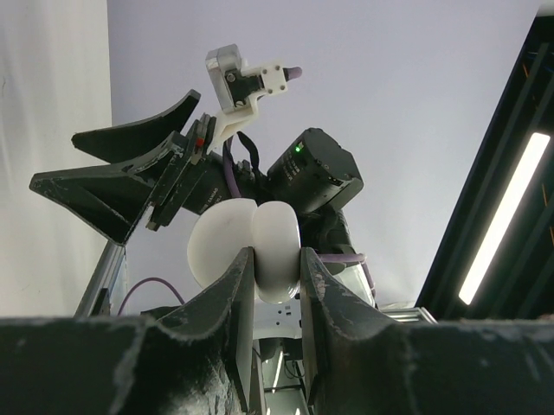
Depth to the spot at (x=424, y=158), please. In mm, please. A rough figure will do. Approx. 874 millimeters.
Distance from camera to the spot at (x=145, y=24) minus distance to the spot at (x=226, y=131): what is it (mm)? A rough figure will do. Approx. 358 millimeters.
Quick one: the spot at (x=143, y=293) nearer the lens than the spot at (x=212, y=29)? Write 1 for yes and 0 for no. 0
